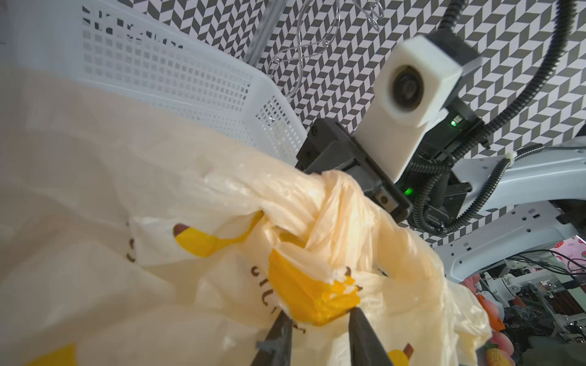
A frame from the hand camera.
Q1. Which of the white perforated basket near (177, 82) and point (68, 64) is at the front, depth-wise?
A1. point (68, 64)

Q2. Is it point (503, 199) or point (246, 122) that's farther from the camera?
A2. point (246, 122)

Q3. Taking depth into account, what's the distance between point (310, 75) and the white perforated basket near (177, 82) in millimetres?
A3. 417 mm

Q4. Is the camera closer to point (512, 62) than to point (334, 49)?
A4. yep

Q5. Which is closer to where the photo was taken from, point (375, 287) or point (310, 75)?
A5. point (375, 287)

